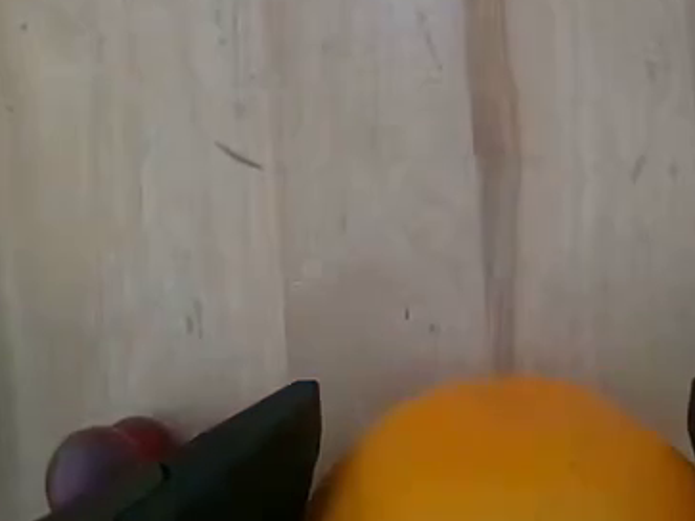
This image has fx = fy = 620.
<question>What's the distance to the orange at (x=514, y=504) from the camera position? Roughly is fine.</question>
<answer>7 cm or so.</answer>
<question>For this image, determine the depth of the surface at (x=439, y=50). Roughly is fine.</question>
<answer>14 cm, roughly.</answer>
<question>Estimate how far the surface at (x=661, y=104) lies from the orange at (x=514, y=504) in the physical scene. Roughly is fine.</question>
<answer>Best guess: 9 cm.</answer>
<question>Tell me how far it is between the surface at (x=642, y=370) and the surface at (x=424, y=225). Roughly is fine.</question>
<answer>approx 6 cm</answer>
<question>quick check: the surface at (x=661, y=104) or the surface at (x=291, y=127) closer to cam?</question>
<answer>The surface at (x=661, y=104), I think.</answer>
<question>How far away does the surface at (x=374, y=66) sit from the point where this was shot? Roughly is fine.</question>
<answer>I'd estimate 14 cm.</answer>
<question>Checking: how far is the surface at (x=424, y=225) from my camera right now? Roughly is fine.</question>
<answer>The camera is 13 cm from the surface at (x=424, y=225).</answer>
<question>Based on this photo, what's the distance between the surface at (x=291, y=127) and the surface at (x=439, y=50)? Roughly is fine.</question>
<answer>Roughly 4 cm in a straight line.</answer>
